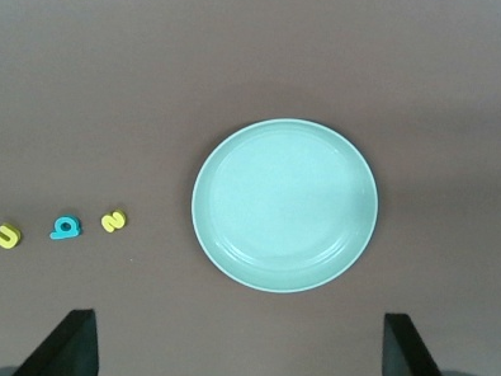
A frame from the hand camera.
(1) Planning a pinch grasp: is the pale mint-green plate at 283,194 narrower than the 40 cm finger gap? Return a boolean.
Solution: true
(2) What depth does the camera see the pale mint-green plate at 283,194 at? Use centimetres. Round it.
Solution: approx. 54 cm
